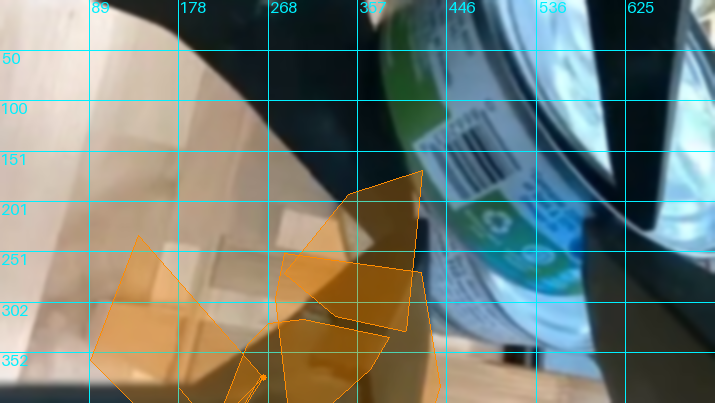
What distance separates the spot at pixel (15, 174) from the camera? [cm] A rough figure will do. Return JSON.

{"estimate_cm": 32}

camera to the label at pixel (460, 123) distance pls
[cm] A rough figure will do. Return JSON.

{"estimate_cm": 12}

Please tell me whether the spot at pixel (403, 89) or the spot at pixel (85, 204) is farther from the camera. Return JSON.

{"estimate": "spot at pixel (85, 204)"}

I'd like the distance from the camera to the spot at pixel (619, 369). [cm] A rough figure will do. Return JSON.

{"estimate_cm": 9}

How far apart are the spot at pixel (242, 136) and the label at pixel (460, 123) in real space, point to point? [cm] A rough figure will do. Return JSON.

{"estimate_cm": 10}

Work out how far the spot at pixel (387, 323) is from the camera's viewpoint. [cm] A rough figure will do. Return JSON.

{"estimate_cm": 7}

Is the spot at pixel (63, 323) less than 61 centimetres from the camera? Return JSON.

{"estimate": true}

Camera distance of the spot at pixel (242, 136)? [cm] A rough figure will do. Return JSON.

{"estimate_cm": 20}

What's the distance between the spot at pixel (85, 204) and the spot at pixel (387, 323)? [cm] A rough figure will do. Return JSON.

{"estimate_cm": 30}

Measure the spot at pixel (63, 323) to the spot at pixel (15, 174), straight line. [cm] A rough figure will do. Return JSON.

{"estimate_cm": 7}

